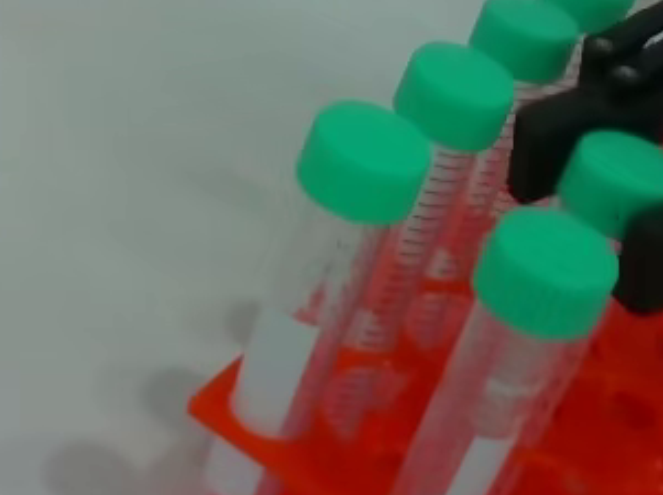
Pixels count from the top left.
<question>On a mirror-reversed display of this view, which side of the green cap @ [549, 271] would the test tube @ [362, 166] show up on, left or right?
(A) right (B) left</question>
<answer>(A)</answer>
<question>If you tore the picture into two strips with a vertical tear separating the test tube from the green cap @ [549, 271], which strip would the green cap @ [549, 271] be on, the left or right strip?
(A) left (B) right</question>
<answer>(B)</answer>
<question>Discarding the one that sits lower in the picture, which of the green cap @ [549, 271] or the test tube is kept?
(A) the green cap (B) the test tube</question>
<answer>(B)</answer>
